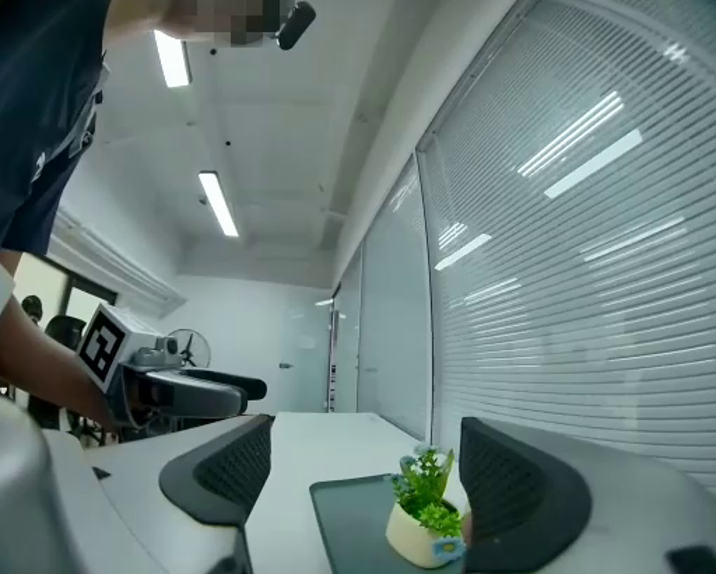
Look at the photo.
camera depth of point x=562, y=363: 0.31m
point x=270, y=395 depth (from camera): 3.24m
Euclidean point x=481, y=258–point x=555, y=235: 0.25m
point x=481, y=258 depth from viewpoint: 0.60m
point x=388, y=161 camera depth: 1.52m
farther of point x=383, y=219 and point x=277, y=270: Point x=277, y=270
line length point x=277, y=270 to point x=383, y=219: 2.88m
